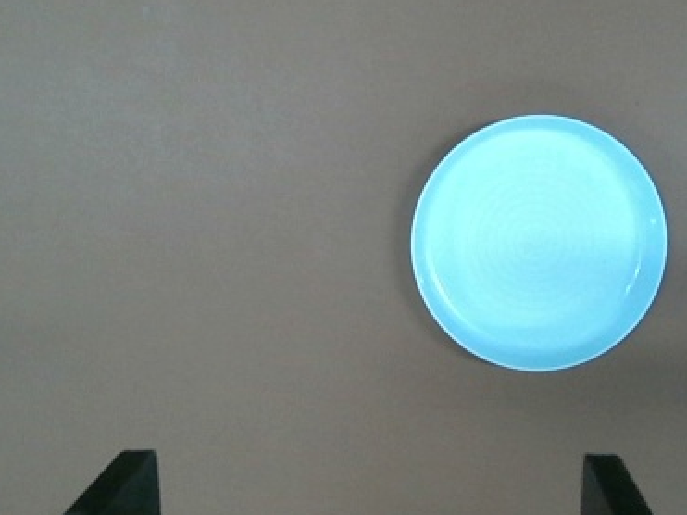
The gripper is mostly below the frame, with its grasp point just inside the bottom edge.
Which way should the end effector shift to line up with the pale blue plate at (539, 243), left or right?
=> Right
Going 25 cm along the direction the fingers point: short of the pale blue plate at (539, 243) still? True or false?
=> True
